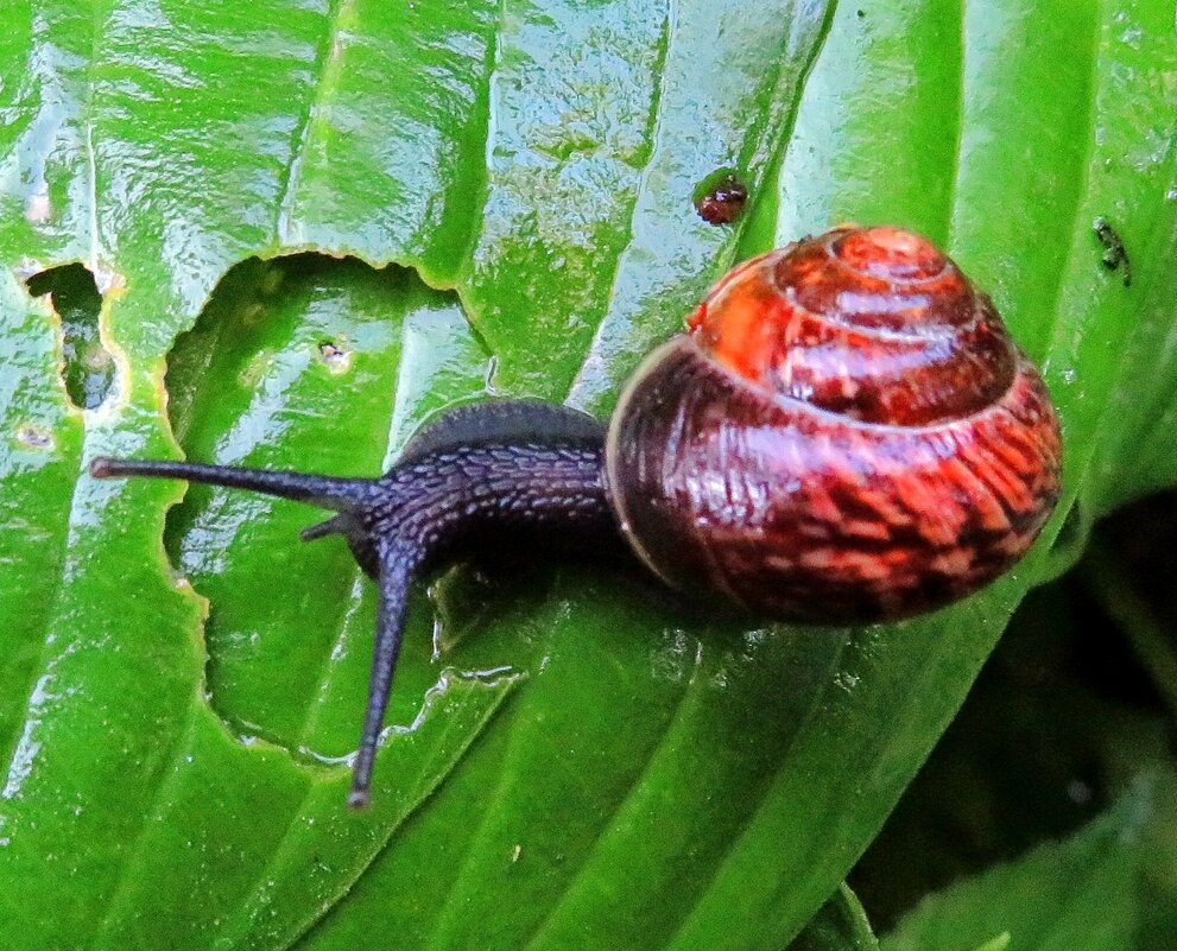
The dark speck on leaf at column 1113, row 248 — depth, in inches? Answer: 3.4 in.
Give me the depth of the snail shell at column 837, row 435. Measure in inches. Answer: 3.0 in.
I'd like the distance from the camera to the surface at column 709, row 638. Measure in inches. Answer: 3.4 in.
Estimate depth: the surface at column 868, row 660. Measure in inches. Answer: 3.4 in.
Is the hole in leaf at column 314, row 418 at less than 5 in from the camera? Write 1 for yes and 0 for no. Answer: 1
